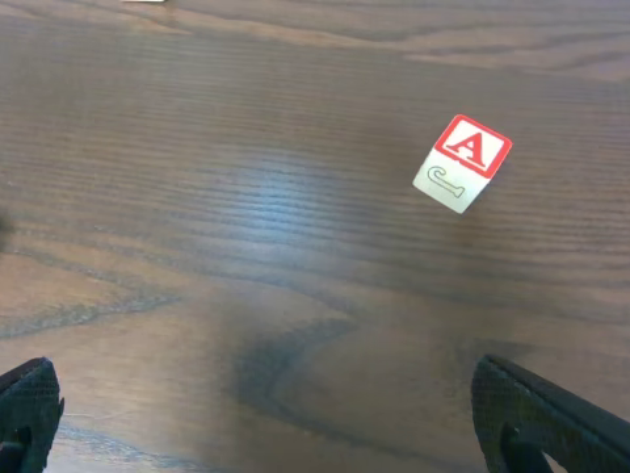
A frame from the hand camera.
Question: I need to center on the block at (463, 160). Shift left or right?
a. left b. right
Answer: b. right

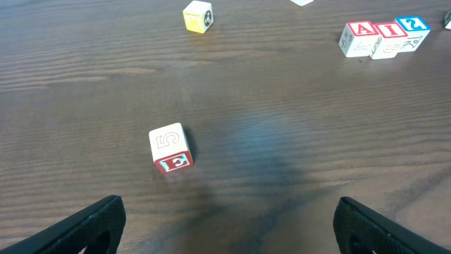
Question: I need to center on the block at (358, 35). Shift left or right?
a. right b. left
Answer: a. right

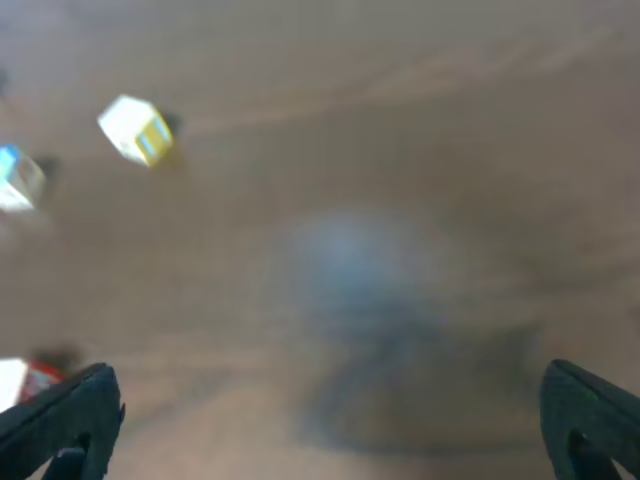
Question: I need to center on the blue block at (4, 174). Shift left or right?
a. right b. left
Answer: b. left

